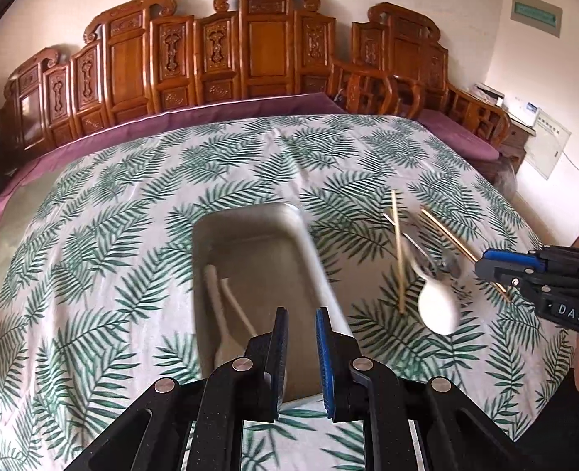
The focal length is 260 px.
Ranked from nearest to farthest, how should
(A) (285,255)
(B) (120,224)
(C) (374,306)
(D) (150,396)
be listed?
(D) (150,396)
(C) (374,306)
(A) (285,255)
(B) (120,224)

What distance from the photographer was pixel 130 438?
0.04m

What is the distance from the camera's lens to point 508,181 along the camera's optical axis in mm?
1302

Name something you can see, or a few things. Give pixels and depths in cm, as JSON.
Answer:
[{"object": "metal utensil", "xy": [449, 262], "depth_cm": 31.2}, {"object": "grey rectangular tray", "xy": [303, 234], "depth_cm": 28.1}, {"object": "leaf-print cloth", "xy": [117, 225], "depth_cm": 34.1}, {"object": "loose white spoon", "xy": [438, 304], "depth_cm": 22.5}]

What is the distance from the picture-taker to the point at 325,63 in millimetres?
1105

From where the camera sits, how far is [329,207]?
380 mm

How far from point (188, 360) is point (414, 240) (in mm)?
330

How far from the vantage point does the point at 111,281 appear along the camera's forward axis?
0.891 feet

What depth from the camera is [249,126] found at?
0.59 m

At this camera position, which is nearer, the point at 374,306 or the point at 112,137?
the point at 374,306

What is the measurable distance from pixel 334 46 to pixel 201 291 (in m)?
1.36

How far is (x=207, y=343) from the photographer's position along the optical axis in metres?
0.20

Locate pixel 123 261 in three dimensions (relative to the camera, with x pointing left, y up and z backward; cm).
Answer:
(22.8, -3.1, -29.5)

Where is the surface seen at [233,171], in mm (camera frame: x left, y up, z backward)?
(100, 114, -440)

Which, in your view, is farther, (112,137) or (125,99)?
(125,99)

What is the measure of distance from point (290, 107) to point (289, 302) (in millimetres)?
974

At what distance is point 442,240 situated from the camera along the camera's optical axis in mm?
347

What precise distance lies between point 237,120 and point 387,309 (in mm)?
574
